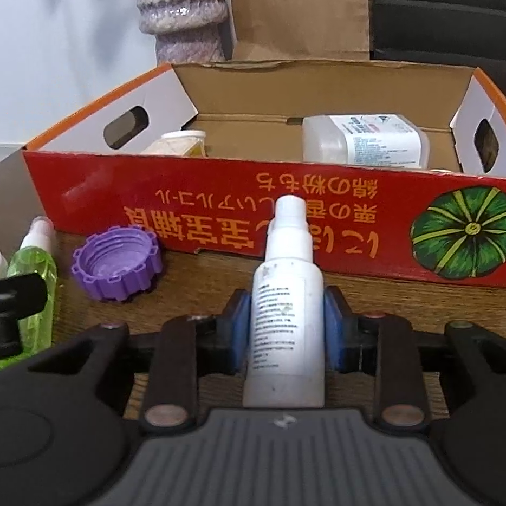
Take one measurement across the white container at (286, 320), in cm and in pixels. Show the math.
Physical size ≈ 2.4 cm
Edges: (251, 301), (323, 302)
Size in pixels = √((323 − 251)² + (302 − 301)²) = 72 px
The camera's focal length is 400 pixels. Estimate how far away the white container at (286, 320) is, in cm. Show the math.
Distance from the camera = focal length × physical size ÷ size in pixels = 400 × 2.4 ÷ 72 = 13.3 cm
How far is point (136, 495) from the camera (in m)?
0.037
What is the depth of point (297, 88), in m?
0.402
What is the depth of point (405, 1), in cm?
41.8
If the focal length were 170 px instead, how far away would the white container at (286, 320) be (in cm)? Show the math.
Distance from the camera = focal length × physical size ÷ size in pixels = 170 × 2.4 ÷ 72 = 5.7 cm
